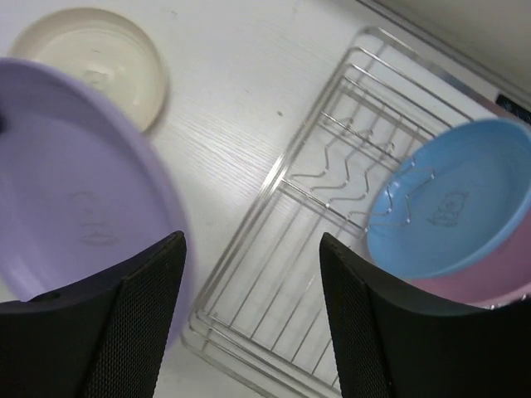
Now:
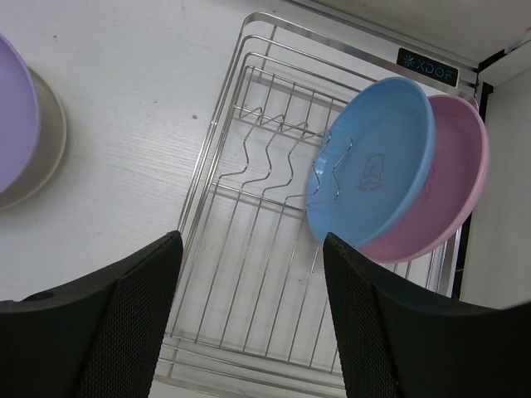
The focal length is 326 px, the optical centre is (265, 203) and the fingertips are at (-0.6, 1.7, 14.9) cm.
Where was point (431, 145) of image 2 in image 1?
[529, 197]
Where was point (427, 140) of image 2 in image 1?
[527, 192]
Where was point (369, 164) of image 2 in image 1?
[447, 200]
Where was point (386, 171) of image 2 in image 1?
[466, 210]
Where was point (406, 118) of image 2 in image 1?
[502, 163]
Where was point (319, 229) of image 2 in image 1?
[377, 253]
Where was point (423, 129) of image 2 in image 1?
[523, 180]
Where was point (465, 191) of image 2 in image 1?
out of view
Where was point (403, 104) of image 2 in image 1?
[503, 147]
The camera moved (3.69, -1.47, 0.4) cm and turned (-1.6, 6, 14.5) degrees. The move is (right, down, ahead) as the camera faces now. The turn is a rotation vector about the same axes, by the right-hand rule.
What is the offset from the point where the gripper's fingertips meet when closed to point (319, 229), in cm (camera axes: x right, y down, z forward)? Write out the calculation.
Same point in image 1: (377, 253)
Lens distortion: small
With the camera's turn undone = (377, 253) rotated by (1.6, -6, -14.5) degrees = (348, 218)
Disparity in x = 348 - 319 = 29 px
Pixels from centre = 348 - 265 = 83 px
Depth = (focal length · move right - pixels from centre · move ahead) / disparity = (326 · 3.69 - 83 · 0.4) / 29 = (1202.94 - 33.2) / 29 = 1169.74 / 29 = 40.3 cm
Right of the camera = (x - centre x) · depth / focal length = (319 - 265) · 40.3 / 326 = 6.7 cm
Down from the camera = (y - centre y) · depth / focal length = (229 - 203) · 40.3 / 326 = 3.2 cm
Offset = (right, down, depth) - fingertips = (6.7, 3.2, 40.3) - (-0.6, 1.7, 14.9) = (7.3, 1.5, 25.4) cm
Between the fingers? no
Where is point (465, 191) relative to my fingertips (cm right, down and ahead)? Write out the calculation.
Same point in image 1: out of view, so can't triangulate
Depth by eye ≈ 29.0 cm
Right of the camera ≈ 17.9 cm
Down from the camera ≈ -1.2 cm
Offset = (right, down, depth) - fingertips = (17.9, -1.2, 29.0) - (-0.6, 1.7, 14.9) = (18.5, -2.9, 14.1) cm
Between the fingers? no
